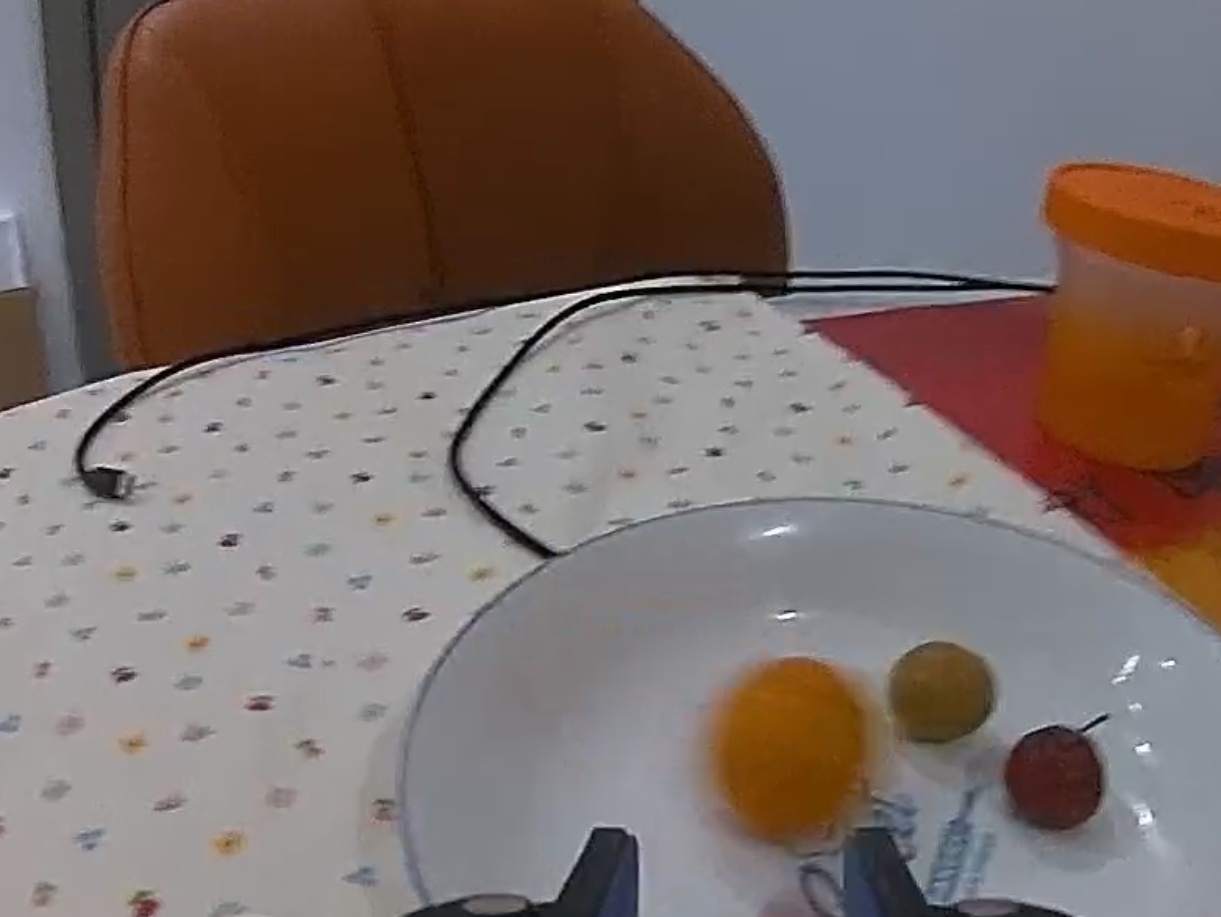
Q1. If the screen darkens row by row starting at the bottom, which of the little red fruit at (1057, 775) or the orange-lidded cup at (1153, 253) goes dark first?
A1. The little red fruit

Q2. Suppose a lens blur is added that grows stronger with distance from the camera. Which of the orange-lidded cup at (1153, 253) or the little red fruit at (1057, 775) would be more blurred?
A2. The orange-lidded cup

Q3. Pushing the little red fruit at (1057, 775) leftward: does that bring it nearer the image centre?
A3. Yes

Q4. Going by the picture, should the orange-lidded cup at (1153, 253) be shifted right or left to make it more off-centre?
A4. Right

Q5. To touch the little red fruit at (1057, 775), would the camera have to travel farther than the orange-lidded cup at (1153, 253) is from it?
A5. No

